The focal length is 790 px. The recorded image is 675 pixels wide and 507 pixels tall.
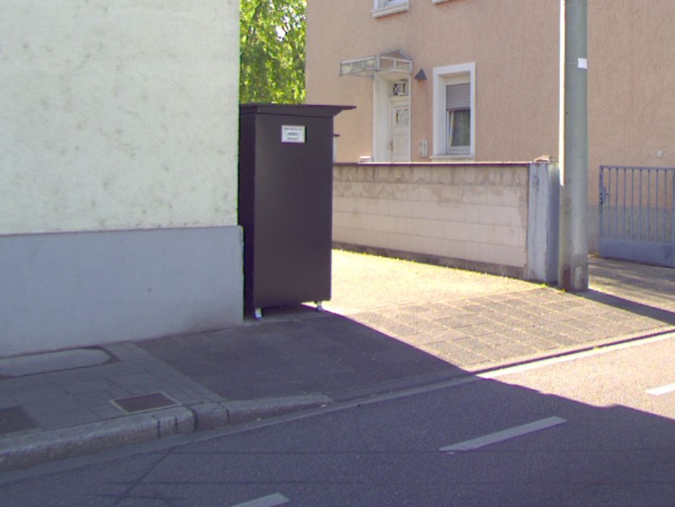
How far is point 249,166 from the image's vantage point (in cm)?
768

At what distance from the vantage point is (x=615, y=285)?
379 inches

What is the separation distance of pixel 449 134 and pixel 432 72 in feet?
4.35

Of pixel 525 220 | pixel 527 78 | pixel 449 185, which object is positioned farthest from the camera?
pixel 527 78

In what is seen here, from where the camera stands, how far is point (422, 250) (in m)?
11.8

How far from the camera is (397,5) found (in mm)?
17363

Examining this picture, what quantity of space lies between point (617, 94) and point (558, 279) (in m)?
4.44

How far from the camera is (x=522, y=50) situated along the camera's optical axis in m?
14.4

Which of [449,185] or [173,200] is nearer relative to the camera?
[173,200]

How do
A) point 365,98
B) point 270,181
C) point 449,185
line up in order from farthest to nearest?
point 365,98
point 449,185
point 270,181

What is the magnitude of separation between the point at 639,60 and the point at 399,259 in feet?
16.6

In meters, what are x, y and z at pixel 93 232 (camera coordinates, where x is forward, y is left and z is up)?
(6.68, 1.93, 0.17)

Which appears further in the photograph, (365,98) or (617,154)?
(365,98)

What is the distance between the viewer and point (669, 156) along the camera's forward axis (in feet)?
39.1

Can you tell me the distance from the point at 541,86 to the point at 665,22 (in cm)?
274

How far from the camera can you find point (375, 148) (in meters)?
18.5

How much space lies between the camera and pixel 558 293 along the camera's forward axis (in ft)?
29.5

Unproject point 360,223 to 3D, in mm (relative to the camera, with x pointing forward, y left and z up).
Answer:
(13170, -399, 490)

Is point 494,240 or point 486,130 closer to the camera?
point 494,240

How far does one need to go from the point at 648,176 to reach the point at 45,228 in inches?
366

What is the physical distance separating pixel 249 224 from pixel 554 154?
4127 millimetres

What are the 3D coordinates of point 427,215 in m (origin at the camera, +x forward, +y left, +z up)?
(11.63, -1.34, 0.54)

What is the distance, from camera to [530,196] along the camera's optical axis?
9.85 m
